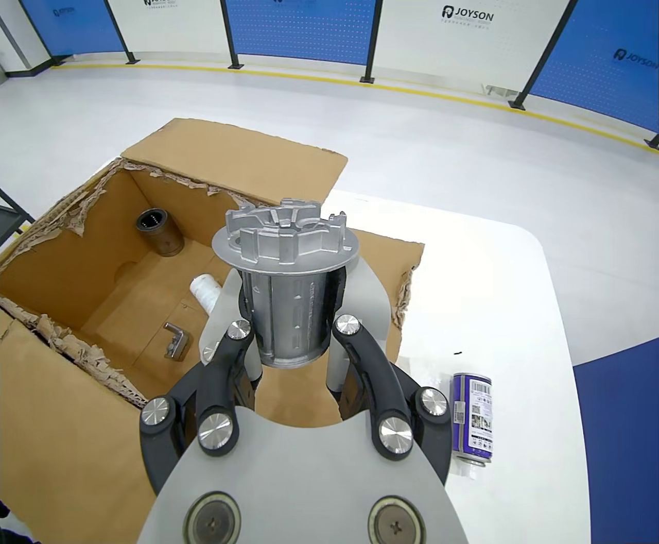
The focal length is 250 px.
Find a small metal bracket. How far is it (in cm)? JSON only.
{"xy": [175, 341], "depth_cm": 34.7}
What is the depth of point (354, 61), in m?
2.296
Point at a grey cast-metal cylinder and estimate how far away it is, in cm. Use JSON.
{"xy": [287, 268], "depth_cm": 8.6}
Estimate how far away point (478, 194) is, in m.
1.536
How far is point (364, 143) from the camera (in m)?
1.819
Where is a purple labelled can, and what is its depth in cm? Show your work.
Location: (472, 417)
Edge pixels: (470, 374), (473, 461)
Size in the image = √((473 − 470)² + (461 − 374)²) = 87 px
Real size ≈ 9.5 cm
Depth = focal length × real size / size in the image = 250 × 9.5 / 87 = 27.3 cm
